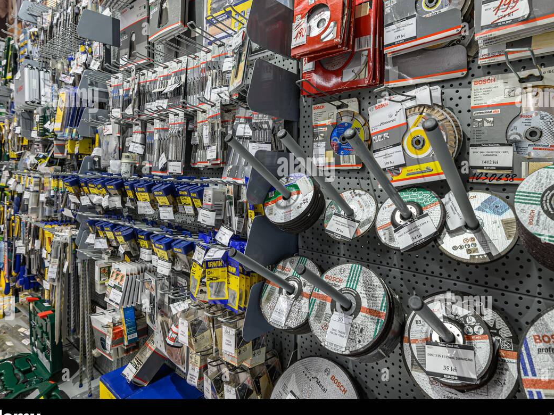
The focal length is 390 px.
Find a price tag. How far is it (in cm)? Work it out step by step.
Position in the image: (451, 362)
Endpoints: (426, 354), (476, 370)
Size in the image = sqrt((476 - 426)^2 + (370 - 354)^2) = 52 px
Actual size ≈ 7.7 cm
Distance = focal length * actual size / size in the image = 390 * 7.7 / 52 = 57.8 cm
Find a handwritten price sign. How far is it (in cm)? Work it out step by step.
Position in the image: (505, 9)
Endpoints: (481, 17), (529, 1)
Size in the image = sqrt((529 - 481)^2 + (17 - 1)^2) = 51 px
Actual size ≈ 7.1 cm
Distance = focal length * actual size / size in the image = 390 * 7.1 / 51 = 54.3 cm
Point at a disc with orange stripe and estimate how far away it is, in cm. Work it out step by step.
Position in the image: (497, 370)
Endpoints: (402, 345), (515, 360)
Size in the image = sqrt((515 - 402)^2 + (360 - 345)^2) = 114 px
Actual size ≈ 16.7 cm
Distance = focal length * actual size / size in the image = 390 * 16.7 / 114 = 57.1 cm
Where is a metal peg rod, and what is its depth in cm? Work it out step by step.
Position in the image: (451, 171)
Endpoints: (427, 118), (476, 229)
Size in the image = sqrt((476 - 427)^2 + (229 - 118)^2) = 121 px
Actual size ≈ 15.3 cm
Distance = focal length * actual size / size in the image = 390 * 15.3 / 121 = 49.3 cm
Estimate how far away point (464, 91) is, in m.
0.65
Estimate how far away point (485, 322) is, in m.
0.59
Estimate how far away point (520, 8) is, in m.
0.54
